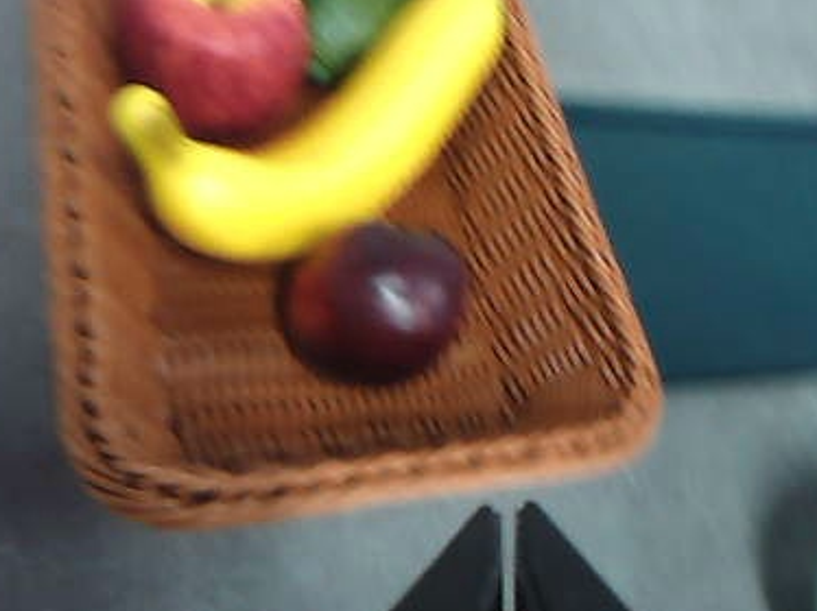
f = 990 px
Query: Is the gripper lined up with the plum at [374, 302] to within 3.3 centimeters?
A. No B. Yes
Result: A.
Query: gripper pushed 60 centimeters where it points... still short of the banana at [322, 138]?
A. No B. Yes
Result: A.
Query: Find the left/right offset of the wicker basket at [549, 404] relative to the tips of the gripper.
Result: Right 1.4 centimeters
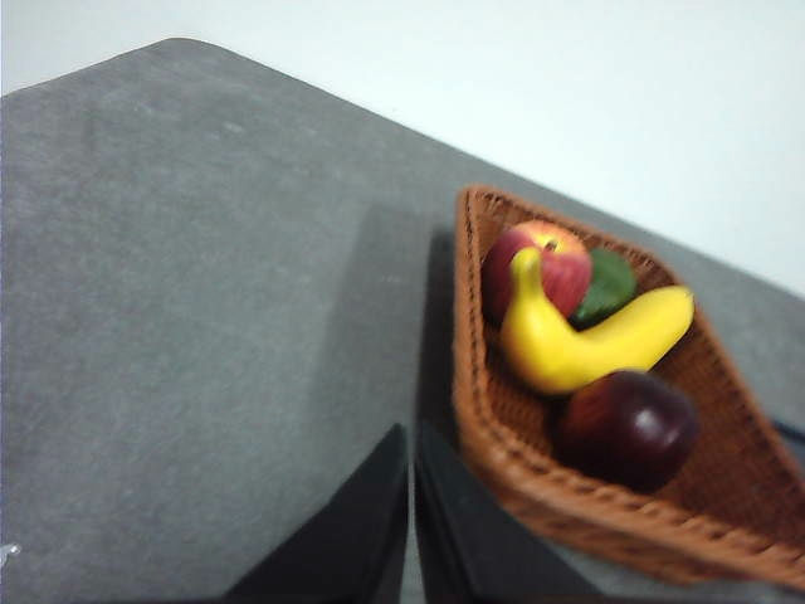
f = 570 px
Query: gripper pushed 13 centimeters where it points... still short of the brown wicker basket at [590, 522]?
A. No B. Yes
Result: A.
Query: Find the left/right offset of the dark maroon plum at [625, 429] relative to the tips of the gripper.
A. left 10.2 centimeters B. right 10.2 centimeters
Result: B.
